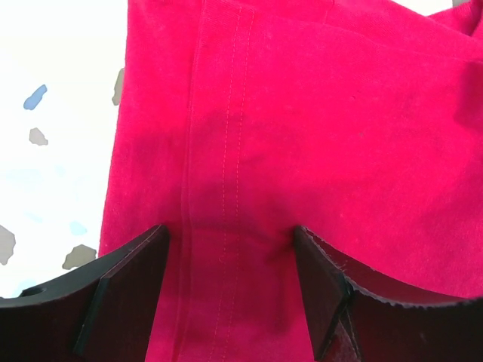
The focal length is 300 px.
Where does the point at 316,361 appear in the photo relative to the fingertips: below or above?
Below.
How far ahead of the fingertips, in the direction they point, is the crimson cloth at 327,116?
4.7 cm.
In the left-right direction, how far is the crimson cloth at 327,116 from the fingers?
Right 5.1 cm.
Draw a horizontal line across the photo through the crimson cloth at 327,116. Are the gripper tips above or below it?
Below.
